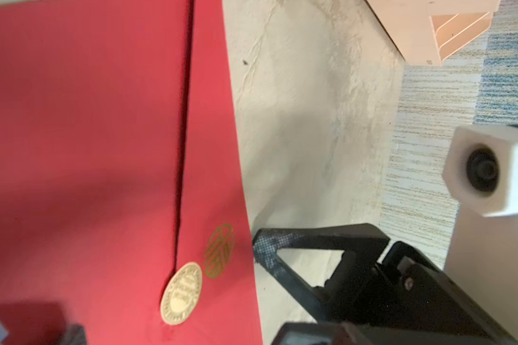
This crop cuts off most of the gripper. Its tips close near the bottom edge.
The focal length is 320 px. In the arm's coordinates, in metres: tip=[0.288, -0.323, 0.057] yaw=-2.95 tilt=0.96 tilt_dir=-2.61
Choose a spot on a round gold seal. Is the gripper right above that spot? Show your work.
Round gold seal: pixel (181, 300)
Spot straight below the gripper: (134, 295)
Offset right in the picture ≈ 0.025 m
Offset up in the picture ≈ -0.015 m
Picture right, in the arm's axes = (cos(yaw), sin(yaw)) = (cos(-2.95), sin(-2.95)) = (-0.982, -0.190)
Picture up, in the arm's axes = (-sin(yaw), cos(yaw)) = (0.190, -0.982)
Move = offset right · picture right + offset up · picture up = 0.025 · (-0.982, -0.190) + (-0.015) · (0.190, -0.982) = (-0.027, 0.010) m
New position = tip + move = (0.288, -0.323) + (-0.027, 0.010) = (0.261, -0.313) m
Distance to move = √((-0.027)² + 0.010²) = 0.029 m
Lined up (within 0.02 m)? 0.029 ≥ 0.02, so no
